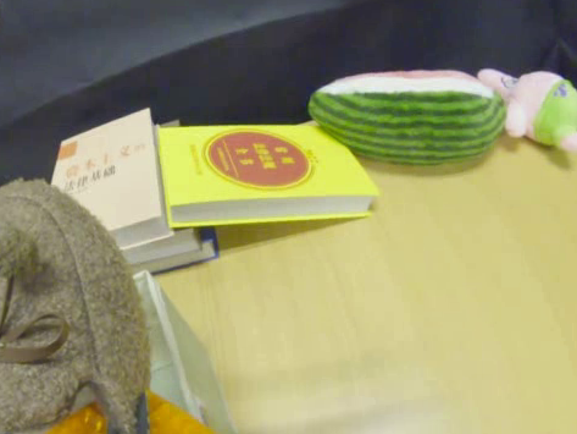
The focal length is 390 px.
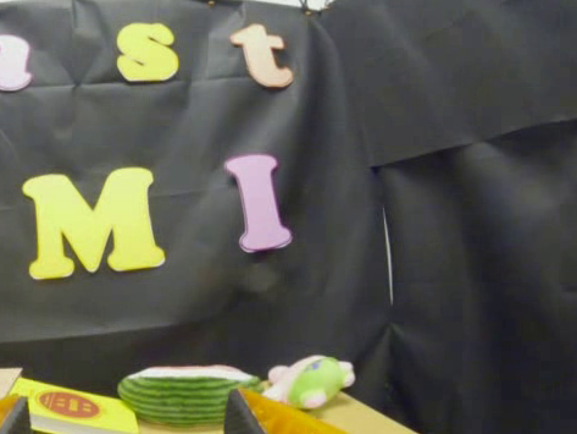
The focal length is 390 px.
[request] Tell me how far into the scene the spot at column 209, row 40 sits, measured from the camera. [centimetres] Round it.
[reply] 120
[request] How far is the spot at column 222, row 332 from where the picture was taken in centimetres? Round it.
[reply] 104
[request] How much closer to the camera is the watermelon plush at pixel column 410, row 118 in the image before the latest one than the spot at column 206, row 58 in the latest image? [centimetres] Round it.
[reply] 68
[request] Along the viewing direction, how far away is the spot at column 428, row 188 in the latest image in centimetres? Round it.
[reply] 112
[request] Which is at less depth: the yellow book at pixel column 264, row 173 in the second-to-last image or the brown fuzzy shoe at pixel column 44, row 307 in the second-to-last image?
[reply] brown fuzzy shoe
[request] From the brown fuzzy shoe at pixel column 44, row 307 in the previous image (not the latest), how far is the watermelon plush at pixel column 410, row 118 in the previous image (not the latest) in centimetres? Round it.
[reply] 50
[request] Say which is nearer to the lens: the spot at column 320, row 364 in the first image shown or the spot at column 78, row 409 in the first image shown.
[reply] spot at column 78, row 409 in the first image shown
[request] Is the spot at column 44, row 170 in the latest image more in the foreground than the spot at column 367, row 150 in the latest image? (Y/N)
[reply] Y.
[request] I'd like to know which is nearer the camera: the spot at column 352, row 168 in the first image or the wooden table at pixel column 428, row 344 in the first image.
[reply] wooden table at pixel column 428, row 344 in the first image
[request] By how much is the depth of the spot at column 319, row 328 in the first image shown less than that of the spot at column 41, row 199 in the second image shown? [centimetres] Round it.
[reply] 47
